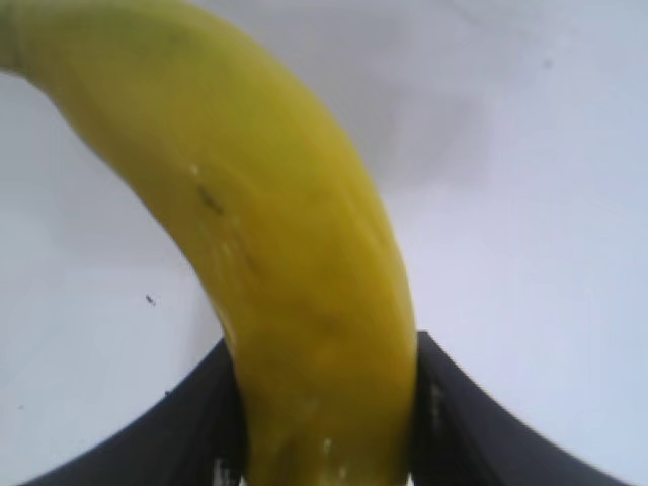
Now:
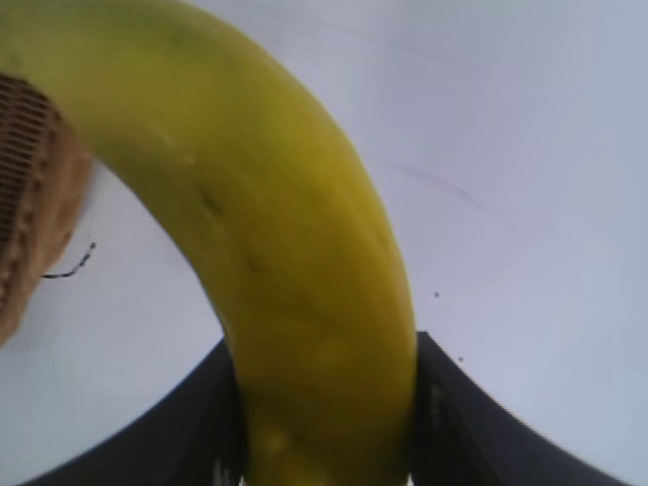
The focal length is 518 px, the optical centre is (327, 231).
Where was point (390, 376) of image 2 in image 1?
moved
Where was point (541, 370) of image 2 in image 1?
[582, 345]
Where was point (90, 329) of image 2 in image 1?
out of view
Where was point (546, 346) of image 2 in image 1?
[593, 301]
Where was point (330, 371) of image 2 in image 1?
moved
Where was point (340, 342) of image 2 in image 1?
moved
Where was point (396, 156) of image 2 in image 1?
out of view
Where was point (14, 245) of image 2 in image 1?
out of view
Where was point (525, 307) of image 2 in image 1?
[554, 228]
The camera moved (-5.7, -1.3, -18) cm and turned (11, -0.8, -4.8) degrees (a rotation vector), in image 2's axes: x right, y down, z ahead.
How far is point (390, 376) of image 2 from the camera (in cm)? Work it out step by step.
Match in image 1: it moved, so can't triangulate
Depth ≈ 9.8 cm
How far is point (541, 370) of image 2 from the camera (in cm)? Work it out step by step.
Match in image 1: (582, 345)
Lens distortion: small
Without the rotation = (582, 345) rotated by (-11, 0.8, 4.8) degrees = (593, 480)
Parallax in y = 480 − 370 = 110 px
Pixels from centre = 480 − 231 = 249 px
Depth = (focal length × move down − pixels from centre × move ahead) / parallax = (518 × (-1.3) − 249 × (-18)) / 110 = (-673.4 − (-4482)) / 110 = 3808.6 / 110 = 34.6 cm
